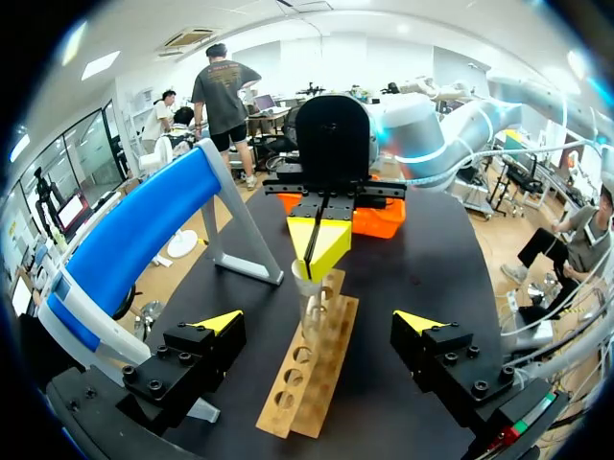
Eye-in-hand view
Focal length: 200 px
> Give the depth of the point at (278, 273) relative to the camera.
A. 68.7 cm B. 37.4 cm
B.
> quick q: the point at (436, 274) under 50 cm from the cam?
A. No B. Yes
B.
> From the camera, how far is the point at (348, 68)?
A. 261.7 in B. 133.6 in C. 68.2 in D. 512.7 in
B.
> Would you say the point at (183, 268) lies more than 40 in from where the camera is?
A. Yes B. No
A.
